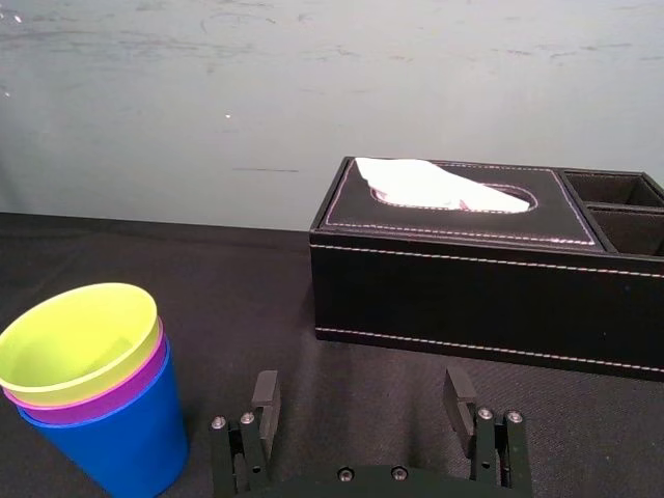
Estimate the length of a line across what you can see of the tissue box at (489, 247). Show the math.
Real size ~ 14.9 cm
Endpoints: (483, 357), (495, 165)
Apparent size = sqrt((495 - 483)**2 + (357 - 165)**2) = 192 px
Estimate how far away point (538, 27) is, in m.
0.501
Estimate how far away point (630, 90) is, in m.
0.523
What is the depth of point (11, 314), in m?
0.339
